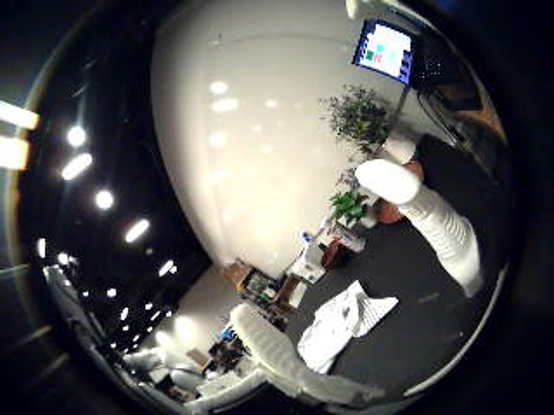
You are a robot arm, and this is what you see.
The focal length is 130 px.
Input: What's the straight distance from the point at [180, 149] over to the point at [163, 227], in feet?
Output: 9.9
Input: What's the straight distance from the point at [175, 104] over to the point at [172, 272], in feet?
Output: 17.5
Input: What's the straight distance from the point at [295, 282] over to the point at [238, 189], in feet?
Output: 4.4
